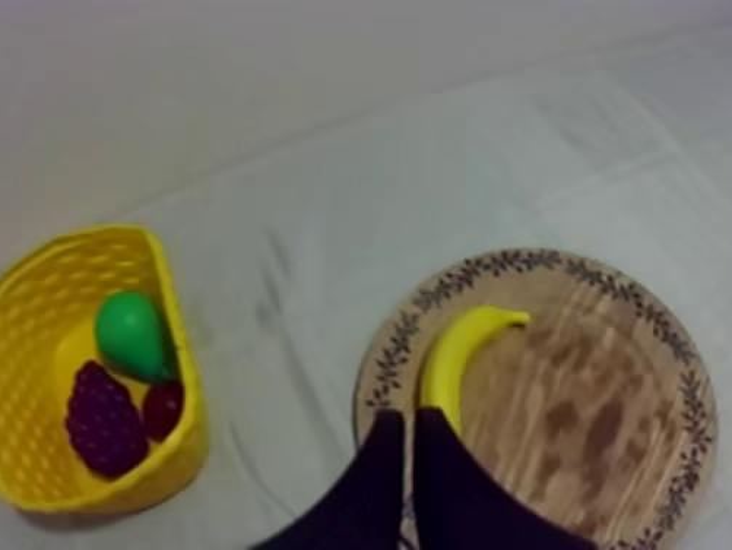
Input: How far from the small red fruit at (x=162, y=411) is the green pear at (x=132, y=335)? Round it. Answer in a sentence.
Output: The estimated distance from the small red fruit at (x=162, y=411) to the green pear at (x=132, y=335) is 7 cm.
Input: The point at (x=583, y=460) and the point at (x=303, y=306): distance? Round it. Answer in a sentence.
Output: The point at (x=303, y=306) lies at a distance from the point at (x=583, y=460) of about 30 cm.
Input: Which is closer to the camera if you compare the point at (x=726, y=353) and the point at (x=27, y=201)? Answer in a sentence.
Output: Looking at the point at (x=726, y=353) and the point at (x=27, y=201), what sits nearer the lens is the point at (x=726, y=353).
